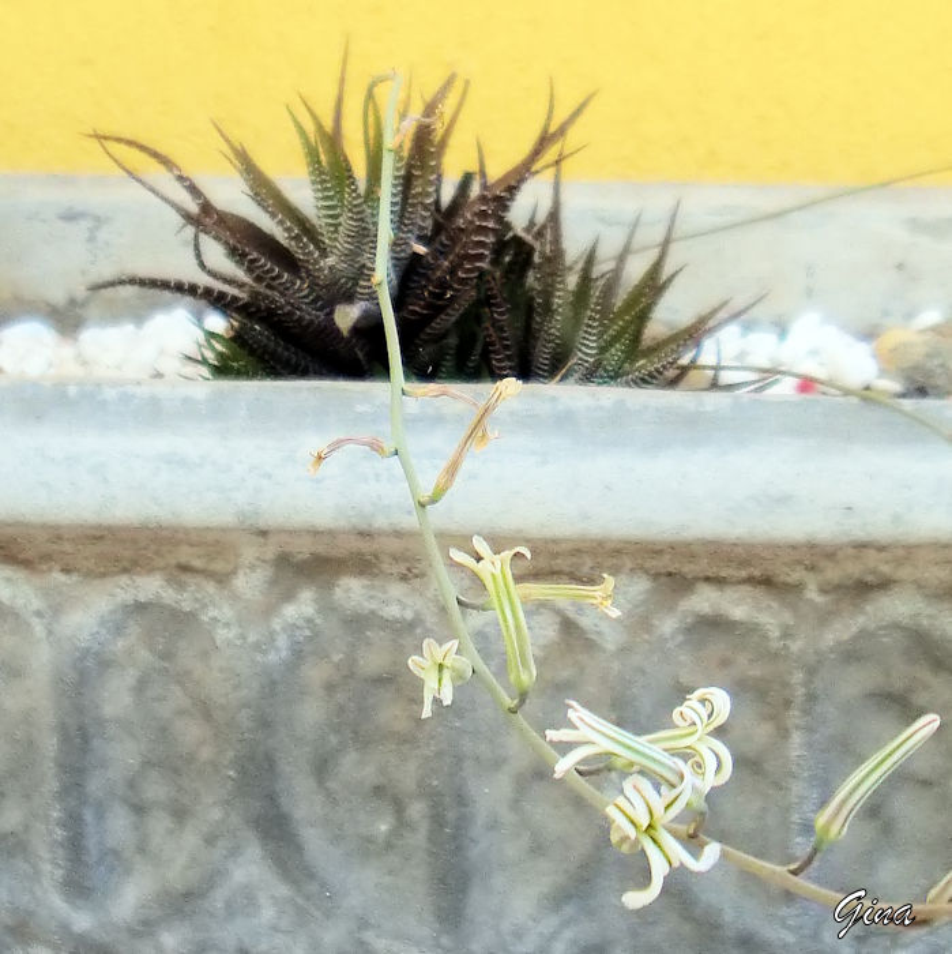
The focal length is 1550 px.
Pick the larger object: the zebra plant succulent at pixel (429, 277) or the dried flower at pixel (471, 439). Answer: The zebra plant succulent
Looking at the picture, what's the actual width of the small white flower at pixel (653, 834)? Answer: 0.7 inches
